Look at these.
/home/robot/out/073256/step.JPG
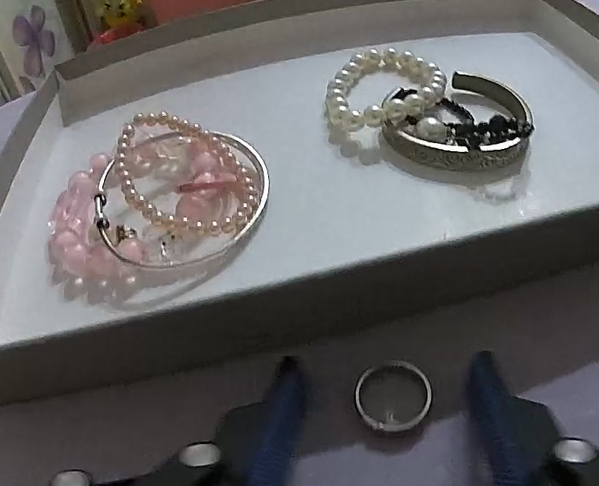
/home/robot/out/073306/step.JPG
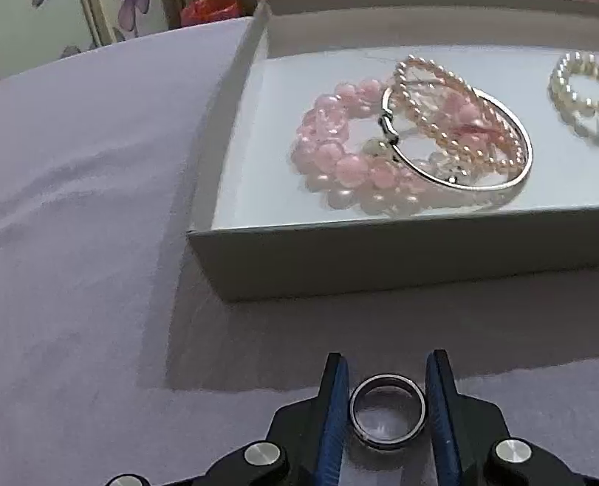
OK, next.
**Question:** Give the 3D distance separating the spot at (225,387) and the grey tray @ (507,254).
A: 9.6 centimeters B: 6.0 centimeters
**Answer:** A

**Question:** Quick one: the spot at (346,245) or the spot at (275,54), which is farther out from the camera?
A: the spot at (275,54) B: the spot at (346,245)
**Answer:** A

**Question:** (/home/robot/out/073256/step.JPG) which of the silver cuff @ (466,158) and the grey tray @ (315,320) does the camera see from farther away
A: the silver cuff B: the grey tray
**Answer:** A

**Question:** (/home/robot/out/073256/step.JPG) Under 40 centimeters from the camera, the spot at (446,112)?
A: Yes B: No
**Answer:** A

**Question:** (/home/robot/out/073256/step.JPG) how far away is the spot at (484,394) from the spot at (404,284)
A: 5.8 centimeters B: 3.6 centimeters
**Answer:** B

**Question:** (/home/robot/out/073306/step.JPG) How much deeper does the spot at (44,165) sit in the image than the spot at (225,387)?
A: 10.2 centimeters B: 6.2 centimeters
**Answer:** A

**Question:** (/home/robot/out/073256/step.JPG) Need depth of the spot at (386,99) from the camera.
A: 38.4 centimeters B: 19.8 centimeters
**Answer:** B

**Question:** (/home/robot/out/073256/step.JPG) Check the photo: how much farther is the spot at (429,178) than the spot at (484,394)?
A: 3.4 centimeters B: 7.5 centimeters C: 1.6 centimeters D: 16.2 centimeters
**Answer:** B

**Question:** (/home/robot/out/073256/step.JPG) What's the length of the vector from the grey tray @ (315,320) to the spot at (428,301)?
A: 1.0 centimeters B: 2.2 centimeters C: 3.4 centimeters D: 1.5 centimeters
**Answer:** C

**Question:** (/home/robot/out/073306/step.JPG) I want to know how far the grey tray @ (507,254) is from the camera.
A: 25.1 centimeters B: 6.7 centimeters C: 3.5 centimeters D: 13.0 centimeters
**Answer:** D

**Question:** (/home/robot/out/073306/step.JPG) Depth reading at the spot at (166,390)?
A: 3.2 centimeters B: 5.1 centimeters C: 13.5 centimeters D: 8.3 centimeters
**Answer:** C

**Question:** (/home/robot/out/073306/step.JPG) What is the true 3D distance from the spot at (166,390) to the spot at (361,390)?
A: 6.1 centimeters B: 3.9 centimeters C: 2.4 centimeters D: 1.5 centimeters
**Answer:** A

